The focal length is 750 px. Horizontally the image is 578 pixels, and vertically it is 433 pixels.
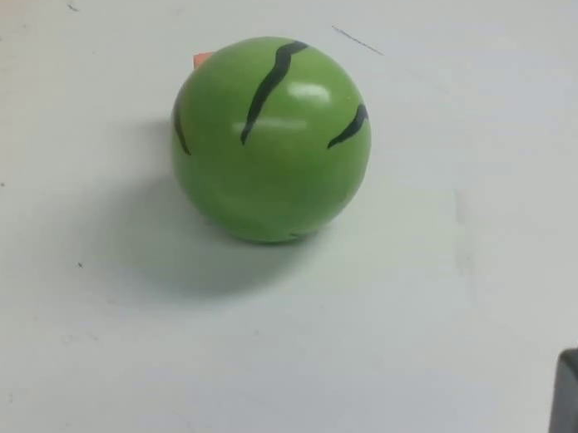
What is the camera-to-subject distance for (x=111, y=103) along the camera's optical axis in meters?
0.36

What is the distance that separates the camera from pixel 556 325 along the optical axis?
0.26m

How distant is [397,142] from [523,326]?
108 mm

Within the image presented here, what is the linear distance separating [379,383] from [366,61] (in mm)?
194

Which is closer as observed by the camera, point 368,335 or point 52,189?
point 368,335

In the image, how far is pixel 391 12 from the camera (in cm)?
42.2

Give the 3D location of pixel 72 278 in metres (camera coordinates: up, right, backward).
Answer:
(-0.023, -0.079, -0.277)

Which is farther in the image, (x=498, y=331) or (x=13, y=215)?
(x=13, y=215)

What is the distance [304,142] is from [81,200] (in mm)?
112

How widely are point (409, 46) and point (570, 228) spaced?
0.14m

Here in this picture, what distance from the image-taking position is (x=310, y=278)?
277 millimetres

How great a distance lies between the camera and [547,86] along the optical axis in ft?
1.21

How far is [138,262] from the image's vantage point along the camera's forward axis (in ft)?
0.93

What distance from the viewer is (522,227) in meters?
0.30

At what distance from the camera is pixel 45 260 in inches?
11.19

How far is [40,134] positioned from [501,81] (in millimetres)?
220

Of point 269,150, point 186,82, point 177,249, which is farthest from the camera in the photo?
point 177,249

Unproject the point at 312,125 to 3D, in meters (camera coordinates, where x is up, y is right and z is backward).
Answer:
(0.030, 0.008, -0.243)

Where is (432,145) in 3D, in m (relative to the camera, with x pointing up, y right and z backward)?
(0.032, 0.064, -0.335)

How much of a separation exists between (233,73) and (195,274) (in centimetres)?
7.7

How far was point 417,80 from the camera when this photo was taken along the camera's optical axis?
1.220 ft

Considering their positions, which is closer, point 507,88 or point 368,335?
point 368,335

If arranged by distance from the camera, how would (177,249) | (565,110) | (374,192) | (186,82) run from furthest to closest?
1. (565,110)
2. (374,192)
3. (177,249)
4. (186,82)
